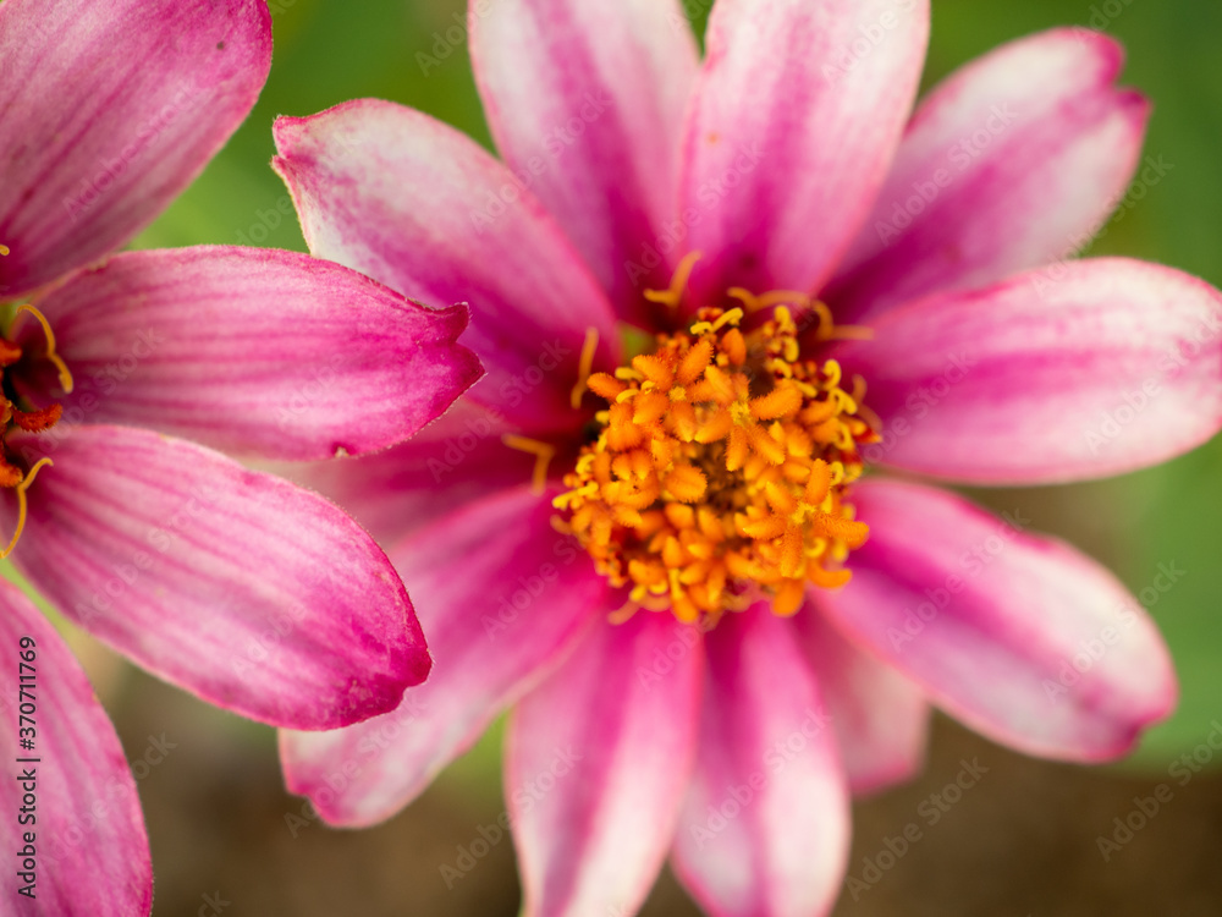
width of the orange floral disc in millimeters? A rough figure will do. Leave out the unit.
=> 19
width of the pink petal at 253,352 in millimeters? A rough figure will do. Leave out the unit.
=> 11
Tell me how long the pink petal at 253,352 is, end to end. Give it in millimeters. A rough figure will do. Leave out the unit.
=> 23
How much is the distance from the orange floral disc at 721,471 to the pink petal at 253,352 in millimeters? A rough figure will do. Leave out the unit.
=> 29
